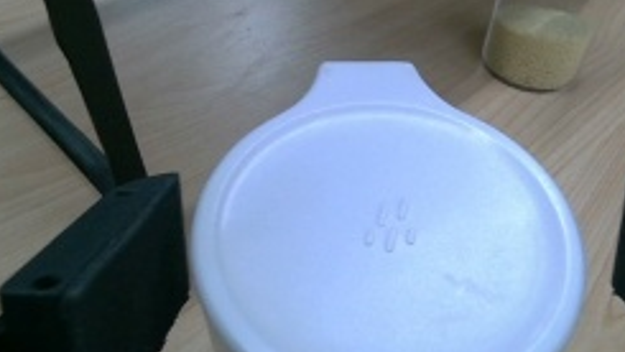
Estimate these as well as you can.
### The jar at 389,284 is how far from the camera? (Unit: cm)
9.9 centimetres

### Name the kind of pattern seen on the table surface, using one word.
Woodgrain

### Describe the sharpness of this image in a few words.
Slightly blurry and soft

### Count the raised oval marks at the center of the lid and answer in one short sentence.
There are five raised marks.

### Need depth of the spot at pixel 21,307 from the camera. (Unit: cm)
6.4 centimetres

